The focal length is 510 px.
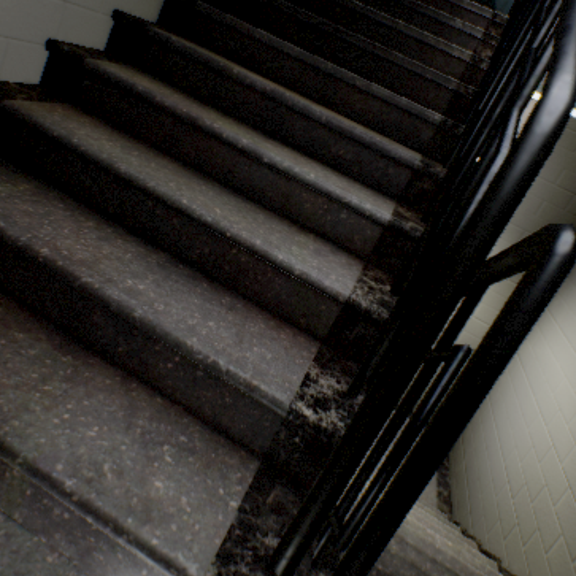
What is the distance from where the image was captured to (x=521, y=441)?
4012mm

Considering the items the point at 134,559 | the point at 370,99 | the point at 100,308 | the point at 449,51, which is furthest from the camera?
the point at 449,51

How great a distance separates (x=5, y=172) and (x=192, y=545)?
113 centimetres

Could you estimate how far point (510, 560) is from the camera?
348 centimetres

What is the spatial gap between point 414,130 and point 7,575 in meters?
1.86

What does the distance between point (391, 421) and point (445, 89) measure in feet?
5.39

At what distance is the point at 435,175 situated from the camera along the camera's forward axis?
1762 millimetres

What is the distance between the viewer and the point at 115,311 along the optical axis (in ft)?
3.92

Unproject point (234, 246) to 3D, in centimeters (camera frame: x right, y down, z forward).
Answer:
(-15, -13, 143)

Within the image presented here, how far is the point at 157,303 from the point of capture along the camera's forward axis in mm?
1236

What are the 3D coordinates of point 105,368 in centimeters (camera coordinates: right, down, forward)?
(-43, 18, 124)

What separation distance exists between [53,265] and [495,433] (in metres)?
4.19

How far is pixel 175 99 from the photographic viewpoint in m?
1.70

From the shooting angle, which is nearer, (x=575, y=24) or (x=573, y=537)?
(x=575, y=24)

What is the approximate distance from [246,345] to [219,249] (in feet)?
1.04

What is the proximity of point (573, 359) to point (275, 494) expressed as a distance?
11.0 ft

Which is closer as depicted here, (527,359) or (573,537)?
(573,537)

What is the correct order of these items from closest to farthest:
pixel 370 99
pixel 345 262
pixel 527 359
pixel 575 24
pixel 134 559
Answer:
pixel 575 24 → pixel 134 559 → pixel 345 262 → pixel 370 99 → pixel 527 359

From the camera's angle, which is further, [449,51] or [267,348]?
[449,51]

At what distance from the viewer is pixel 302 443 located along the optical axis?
1.20 meters

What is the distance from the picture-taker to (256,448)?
1.24 meters

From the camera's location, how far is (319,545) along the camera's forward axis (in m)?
1.37

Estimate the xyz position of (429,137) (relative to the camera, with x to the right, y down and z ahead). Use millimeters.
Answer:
(584, -633, 2029)
